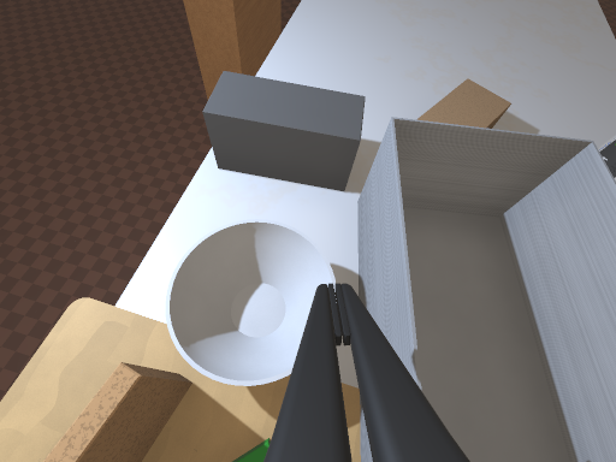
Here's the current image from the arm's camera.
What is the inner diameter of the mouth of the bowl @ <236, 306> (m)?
0.11
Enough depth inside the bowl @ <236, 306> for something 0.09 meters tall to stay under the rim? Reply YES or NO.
NO.
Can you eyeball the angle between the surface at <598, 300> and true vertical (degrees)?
0
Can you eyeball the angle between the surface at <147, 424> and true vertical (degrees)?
0
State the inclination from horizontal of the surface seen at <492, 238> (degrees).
0
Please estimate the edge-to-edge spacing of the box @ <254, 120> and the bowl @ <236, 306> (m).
0.08
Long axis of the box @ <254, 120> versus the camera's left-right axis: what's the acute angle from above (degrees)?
9
